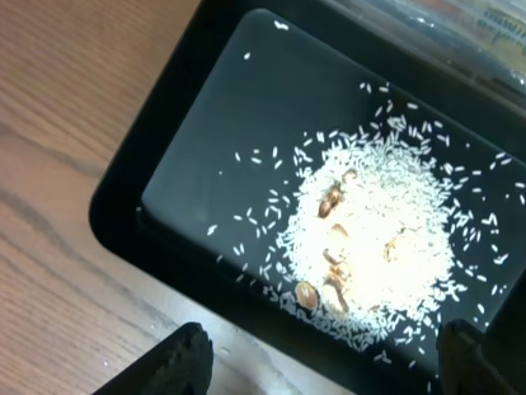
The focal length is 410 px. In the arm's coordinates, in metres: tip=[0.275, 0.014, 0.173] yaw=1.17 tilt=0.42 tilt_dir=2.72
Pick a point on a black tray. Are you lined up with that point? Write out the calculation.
Black tray: pixel (177, 186)
Spot straight below the gripper: (314, 238)
Gap right in the picture ≈ -0.092 m
Gap up in the picture ≈ 0.034 m
Picture right, in the arm's axes = (cos(yaw), sin(yaw)) = (cos(1.17), sin(1.17)) = (0.390, 0.921)
Picture up, in the arm's axes = (-sin(yaw), cos(yaw)) = (-0.921, 0.390)
Move = gap right * picture right + gap up * picture up = -0.092 * (0.390, 0.921) + 0.034 * (-0.921, 0.390) = (-0.067, -0.071) m
New position = tip + move = (0.275, 0.014) + (-0.067, -0.071) = (0.208, -0.057) m
Distance to move = sqrt((-0.067)^2 + (-0.071)^2) = 0.098 m
Lined up (within 0.02 m)? 0.098 >= 0.02, so no
